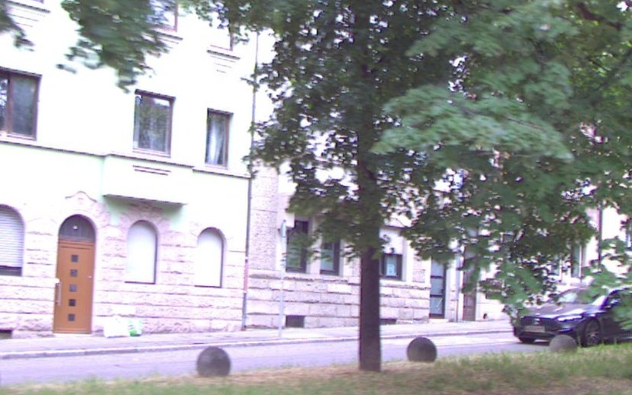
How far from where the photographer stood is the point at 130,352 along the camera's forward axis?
49.8 feet

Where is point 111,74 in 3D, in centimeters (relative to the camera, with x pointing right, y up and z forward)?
(-119, 69, 431)

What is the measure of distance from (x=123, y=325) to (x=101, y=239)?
2182 mm

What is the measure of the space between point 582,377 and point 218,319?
11.8 meters

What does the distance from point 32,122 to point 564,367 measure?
13.2 metres

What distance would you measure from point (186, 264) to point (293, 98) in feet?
40.3

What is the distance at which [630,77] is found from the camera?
20.0ft

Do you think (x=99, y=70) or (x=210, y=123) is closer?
(x=99, y=70)

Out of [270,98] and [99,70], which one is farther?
[270,98]

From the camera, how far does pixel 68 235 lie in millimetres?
18224

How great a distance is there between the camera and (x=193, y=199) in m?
20.4

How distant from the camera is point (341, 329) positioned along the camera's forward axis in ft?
69.8

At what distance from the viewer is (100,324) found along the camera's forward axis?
1833 centimetres

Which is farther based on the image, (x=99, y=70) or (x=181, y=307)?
(x=181, y=307)

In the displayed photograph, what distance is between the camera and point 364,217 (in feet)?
29.4

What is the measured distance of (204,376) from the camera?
948 cm

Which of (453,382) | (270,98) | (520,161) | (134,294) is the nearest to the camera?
(520,161)

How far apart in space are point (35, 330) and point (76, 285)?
1.57 metres

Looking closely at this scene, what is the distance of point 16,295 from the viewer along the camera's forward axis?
56.0ft

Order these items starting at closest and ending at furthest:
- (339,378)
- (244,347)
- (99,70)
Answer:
(99,70)
(339,378)
(244,347)

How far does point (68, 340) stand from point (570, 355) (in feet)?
34.5

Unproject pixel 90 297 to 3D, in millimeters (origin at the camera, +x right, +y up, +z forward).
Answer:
(-5751, -2429, 18410)

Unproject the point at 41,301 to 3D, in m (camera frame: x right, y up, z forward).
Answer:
(-6.68, -2.40, 17.44)
